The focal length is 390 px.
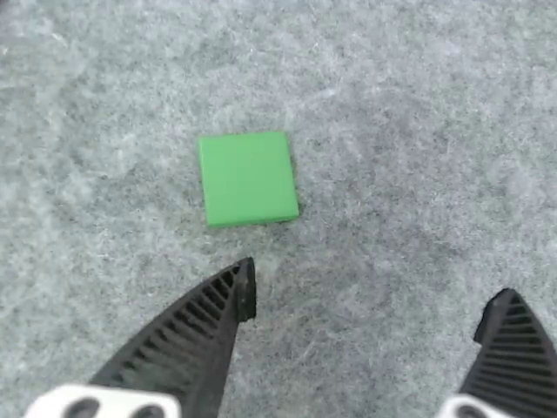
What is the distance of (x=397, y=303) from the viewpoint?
161mm

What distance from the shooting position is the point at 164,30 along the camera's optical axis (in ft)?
0.57

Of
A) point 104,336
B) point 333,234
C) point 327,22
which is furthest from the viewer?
point 327,22

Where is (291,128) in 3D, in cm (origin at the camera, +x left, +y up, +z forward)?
(-0.8, 3.4, 17.4)

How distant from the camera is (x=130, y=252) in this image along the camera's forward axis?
0.15 metres

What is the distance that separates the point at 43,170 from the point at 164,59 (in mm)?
67

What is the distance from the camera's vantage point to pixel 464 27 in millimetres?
204

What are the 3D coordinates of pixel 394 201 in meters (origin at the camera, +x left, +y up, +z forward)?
(-0.053, 0.001, 0.173)

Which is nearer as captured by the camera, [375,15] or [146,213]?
[146,213]

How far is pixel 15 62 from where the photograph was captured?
0.16 metres

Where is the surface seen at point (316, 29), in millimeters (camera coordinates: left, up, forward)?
(-20, 84, 189)

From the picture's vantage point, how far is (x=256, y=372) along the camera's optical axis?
0.479ft

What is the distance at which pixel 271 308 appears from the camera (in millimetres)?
153

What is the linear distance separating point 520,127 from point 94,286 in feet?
0.67

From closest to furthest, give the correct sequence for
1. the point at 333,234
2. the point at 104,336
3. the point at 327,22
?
the point at 104,336
the point at 333,234
the point at 327,22

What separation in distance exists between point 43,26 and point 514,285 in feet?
0.75

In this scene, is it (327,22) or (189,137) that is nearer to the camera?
(189,137)

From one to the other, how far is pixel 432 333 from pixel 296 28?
0.486 ft

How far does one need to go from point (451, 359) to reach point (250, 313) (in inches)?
3.61

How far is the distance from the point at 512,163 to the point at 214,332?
0.538 feet

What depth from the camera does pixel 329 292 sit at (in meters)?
0.16

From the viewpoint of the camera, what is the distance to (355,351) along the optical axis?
0.505 feet

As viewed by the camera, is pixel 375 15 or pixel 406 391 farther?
pixel 375 15
